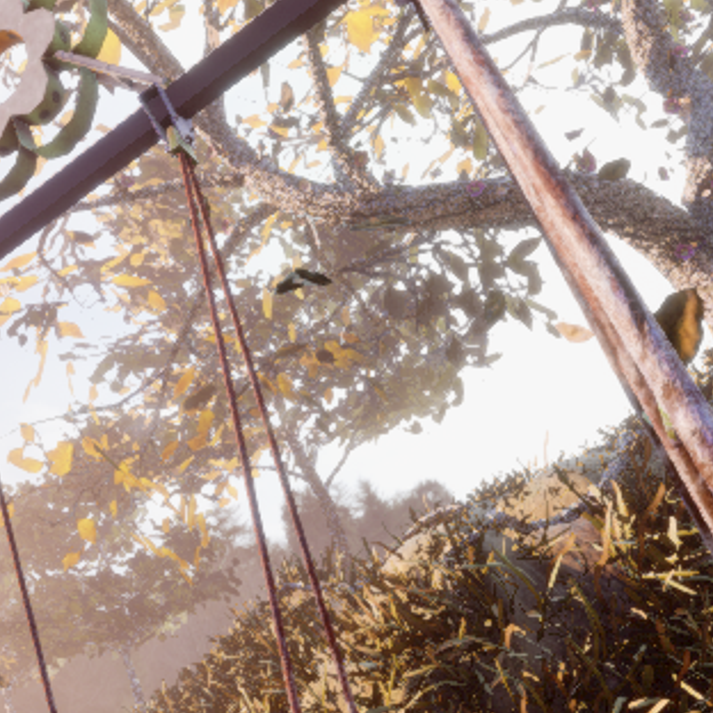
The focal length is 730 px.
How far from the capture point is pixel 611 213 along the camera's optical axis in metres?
16.3

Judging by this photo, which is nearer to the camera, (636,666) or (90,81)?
(90,81)

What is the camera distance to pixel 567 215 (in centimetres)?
199

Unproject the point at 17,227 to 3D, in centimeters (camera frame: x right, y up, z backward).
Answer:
(-155, 58, -314)

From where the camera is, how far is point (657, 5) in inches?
768

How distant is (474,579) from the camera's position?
8474 millimetres

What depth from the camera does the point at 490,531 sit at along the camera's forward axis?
9.44 metres

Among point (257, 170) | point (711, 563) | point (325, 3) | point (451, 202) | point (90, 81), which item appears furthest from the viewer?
point (257, 170)

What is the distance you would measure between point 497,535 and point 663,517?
5.95ft

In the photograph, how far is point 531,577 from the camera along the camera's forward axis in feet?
28.7

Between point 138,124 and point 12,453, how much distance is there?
17507mm

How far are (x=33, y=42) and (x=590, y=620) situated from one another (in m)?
7.22

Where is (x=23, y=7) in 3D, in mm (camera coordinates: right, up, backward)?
(-1582, 1627, -3351)

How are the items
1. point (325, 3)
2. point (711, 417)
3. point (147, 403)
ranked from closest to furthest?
point (711, 417) < point (325, 3) < point (147, 403)

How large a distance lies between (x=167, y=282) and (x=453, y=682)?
36890mm

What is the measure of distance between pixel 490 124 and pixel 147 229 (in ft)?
138

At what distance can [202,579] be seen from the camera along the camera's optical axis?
43597 millimetres

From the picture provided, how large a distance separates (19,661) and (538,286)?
142 feet

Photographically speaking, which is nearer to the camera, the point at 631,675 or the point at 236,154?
the point at 631,675

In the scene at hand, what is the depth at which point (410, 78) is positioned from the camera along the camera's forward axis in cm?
2163

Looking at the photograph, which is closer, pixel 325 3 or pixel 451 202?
pixel 325 3

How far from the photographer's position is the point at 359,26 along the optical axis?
63.5 feet

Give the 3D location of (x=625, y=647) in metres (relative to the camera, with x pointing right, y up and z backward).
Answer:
(2.70, -3.09, -8.05)
